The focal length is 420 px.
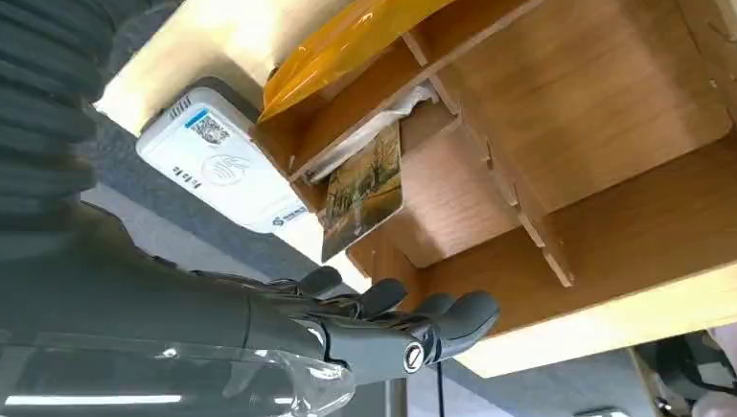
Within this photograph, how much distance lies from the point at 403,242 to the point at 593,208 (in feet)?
0.419

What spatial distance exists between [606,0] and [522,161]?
0.094m

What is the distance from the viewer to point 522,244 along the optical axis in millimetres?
279

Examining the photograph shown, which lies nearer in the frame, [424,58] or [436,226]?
[424,58]

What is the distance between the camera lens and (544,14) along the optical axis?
0.196 meters

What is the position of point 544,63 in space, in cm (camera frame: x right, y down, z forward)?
(9.1, -7.5, 21.2)

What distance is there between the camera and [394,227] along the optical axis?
0.976 ft

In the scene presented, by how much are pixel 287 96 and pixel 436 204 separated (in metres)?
0.122

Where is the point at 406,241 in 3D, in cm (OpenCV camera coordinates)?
(2.8, 2.4, 30.6)

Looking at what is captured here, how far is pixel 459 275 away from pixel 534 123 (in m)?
0.120

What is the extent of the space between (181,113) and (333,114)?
0.323 ft

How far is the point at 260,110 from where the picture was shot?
0.942 feet

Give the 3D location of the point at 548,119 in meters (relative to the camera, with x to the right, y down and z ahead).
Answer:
(0.102, -0.051, 0.233)

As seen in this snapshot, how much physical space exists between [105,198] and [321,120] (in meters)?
1.282

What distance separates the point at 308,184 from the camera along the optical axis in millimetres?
245

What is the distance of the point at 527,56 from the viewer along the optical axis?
21.0cm

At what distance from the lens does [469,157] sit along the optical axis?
0.831 ft

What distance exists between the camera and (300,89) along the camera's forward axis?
214 mm

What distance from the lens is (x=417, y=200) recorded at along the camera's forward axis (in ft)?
0.920
